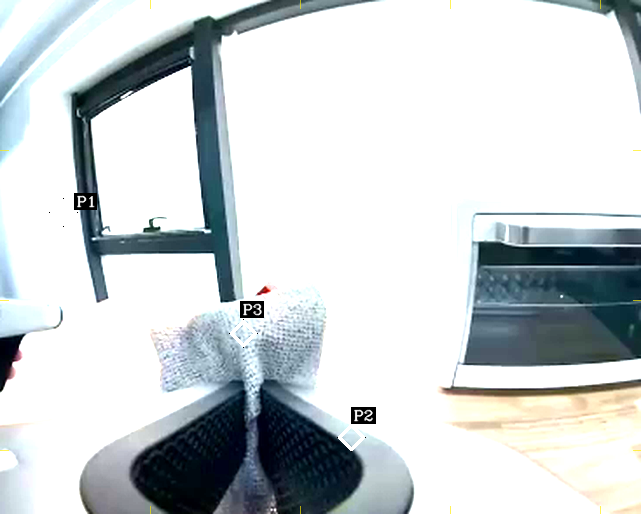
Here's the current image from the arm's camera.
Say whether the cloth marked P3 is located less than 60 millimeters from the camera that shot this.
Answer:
No.
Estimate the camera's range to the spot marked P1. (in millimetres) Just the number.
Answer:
935
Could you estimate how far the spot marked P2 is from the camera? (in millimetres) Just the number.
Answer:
69
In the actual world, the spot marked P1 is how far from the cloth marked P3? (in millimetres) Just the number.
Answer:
1532
